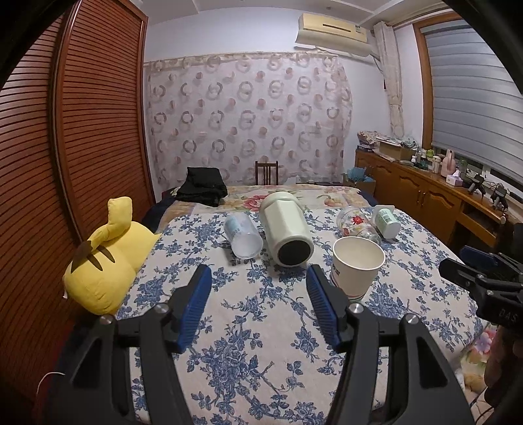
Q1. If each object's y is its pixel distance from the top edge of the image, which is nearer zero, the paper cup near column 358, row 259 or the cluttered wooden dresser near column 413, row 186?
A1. the cluttered wooden dresser

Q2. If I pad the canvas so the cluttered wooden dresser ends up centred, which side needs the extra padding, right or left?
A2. right

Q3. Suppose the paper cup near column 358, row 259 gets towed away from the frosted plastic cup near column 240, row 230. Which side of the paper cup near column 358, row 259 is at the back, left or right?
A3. left

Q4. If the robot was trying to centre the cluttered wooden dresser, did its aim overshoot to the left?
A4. yes

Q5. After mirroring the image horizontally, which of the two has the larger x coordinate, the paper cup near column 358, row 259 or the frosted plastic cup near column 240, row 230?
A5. the frosted plastic cup

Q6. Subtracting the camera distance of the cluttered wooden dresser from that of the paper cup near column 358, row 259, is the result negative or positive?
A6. negative

